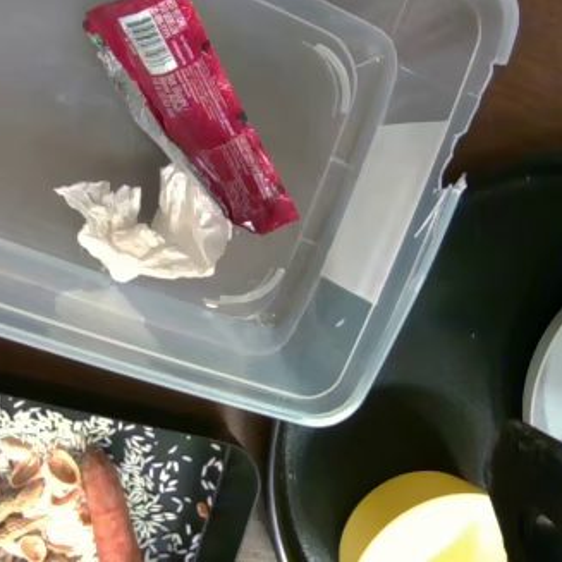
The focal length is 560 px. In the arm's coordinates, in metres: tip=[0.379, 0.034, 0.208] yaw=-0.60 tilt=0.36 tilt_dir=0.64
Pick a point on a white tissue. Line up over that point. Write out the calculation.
White tissue: pixel (172, 250)
Going straight down, the gripper lands at: (174, 279)
Offset right in the picture: about -0.001 m
Offset up in the picture: about 0.015 m
Picture right, in the arm's axes = (cos(yaw), sin(yaw)) = (cos(-0.60), sin(-0.60)) = (0.825, -0.565)
Picture up, in the arm's axes = (-sin(yaw), cos(yaw)) = (0.565, 0.825)
Move = offset right * picture right + offset up * picture up = -0.001 * (0.825, -0.565) + 0.015 * (0.565, 0.825) = (0.008, 0.013) m
Goal = tip + move = (0.379, 0.034) + (0.008, 0.013) = (0.387, 0.047) m
Distance to move = sqrt(0.008^2 + 0.013^2) = 0.015 m
Lined up already (within 0.02 m)? 0.015 < 0.02, so yes
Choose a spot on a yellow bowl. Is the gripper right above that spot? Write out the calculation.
Yellow bowl: pixel (423, 518)
Going straight down, the gripper lands at: (174, 279)
Offset right in the picture: about 0.135 m
Offset up in the picture: about -0.132 m
Picture right, in the arm's axes = (cos(yaw), sin(yaw)) = (cos(-0.60), sin(-0.60)) = (0.825, -0.565)
Picture up, in the arm's axes = (-sin(yaw), cos(yaw)) = (0.565, 0.825)
Move = offset right * picture right + offset up * picture up = 0.135 * (0.825, -0.565) + (-0.132) * (0.565, 0.825) = (0.037, -0.185) m
Goal = tip + move = (0.379, 0.034) + (0.037, -0.185) = (0.416, -0.151) m
Distance to move = sqrt(0.037^2 + (-0.185)^2) = 0.189 m
Lined up (within 0.02 m)? 0.189 >= 0.02, so no
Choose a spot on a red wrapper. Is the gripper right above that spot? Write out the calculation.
Red wrapper: pixel (145, 28)
Going straight down, the gripper lands at: (174, 279)
Offset right in the picture: about -0.014 m
Offset up in the picture: about 0.121 m
Picture right, in the arm's axes = (cos(yaw), sin(yaw)) = (cos(-0.60), sin(-0.60)) = (0.825, -0.565)
Picture up, in the arm's axes = (-sin(yaw), cos(yaw)) = (0.565, 0.825)
Move = offset right * picture right + offset up * picture up = -0.014 * (0.825, -0.565) + 0.121 * (0.565, 0.825) = (0.057, 0.108) m
Goal = tip + move = (0.379, 0.034) + (0.057, 0.108) = (0.436, 0.142) m
Distance to move = sqrt(0.057^2 + 0.108^2) = 0.122 m
Lined up (within 0.02 m)? 0.122 >= 0.02, so no
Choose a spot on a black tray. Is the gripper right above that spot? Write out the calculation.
Black tray: pixel (557, 220)
Going straight down, the gripper lands at: (174, 279)
Offset right in the picture: about 0.232 m
Offset up in the picture: about 0.028 m
Picture right, in the arm's axes = (cos(yaw), sin(yaw)) = (cos(-0.60), sin(-0.60)) = (0.825, -0.565)
Picture up, in the arm's axes = (-sin(yaw), cos(yaw)) = (0.565, 0.825)
Move = offset right * picture right + offset up * picture up = 0.232 * (0.825, -0.565) + 0.028 * (0.565, 0.825) = (0.207, -0.108) m
Goal = tip + move = (0.379, 0.034) + (0.207, -0.108) = (0.586, -0.074) m
Distance to move = sqrt(0.207^2 + (-0.108)^2) = 0.233 m
Lined up (within 0.02 m)? 0.233 >= 0.02, so no
